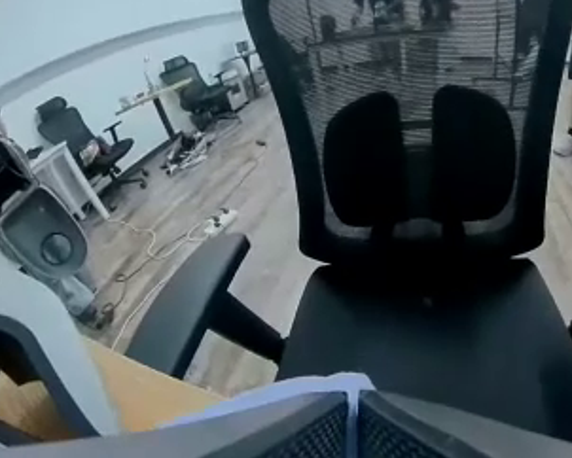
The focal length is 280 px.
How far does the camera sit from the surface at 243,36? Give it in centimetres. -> 494.6 cm.
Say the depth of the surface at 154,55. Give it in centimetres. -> 360.3 cm.
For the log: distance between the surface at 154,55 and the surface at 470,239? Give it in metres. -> 4.494 m.
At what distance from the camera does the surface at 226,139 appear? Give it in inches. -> 130.1 in.
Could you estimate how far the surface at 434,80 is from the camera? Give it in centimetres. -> 37.4 cm.
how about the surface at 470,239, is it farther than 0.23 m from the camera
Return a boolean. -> True
